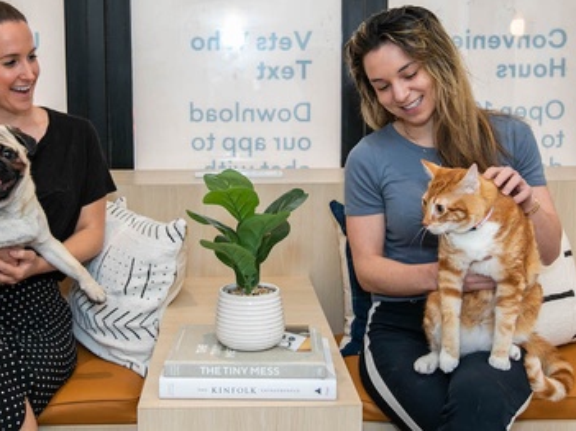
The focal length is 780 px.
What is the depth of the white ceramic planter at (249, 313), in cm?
183.9
